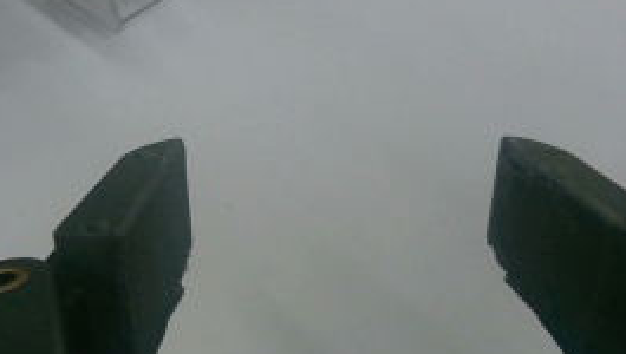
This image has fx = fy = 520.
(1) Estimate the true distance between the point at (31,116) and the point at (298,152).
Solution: Approximately 13.4 cm.
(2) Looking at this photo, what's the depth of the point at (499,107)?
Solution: Approximately 24.1 cm.
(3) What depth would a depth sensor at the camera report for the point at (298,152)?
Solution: Approximately 22.8 cm.
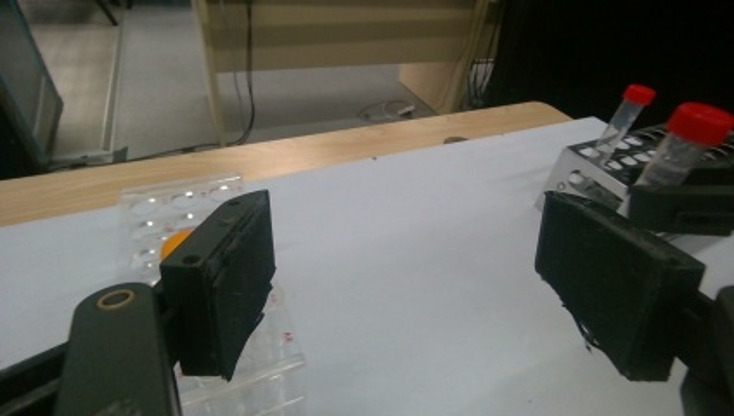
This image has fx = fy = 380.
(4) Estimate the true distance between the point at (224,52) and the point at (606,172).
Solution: Approximately 136.2 cm.
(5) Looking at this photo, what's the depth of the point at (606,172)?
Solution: Approximately 33.0 cm.
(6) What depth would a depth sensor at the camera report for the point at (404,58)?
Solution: Approximately 165.2 cm.
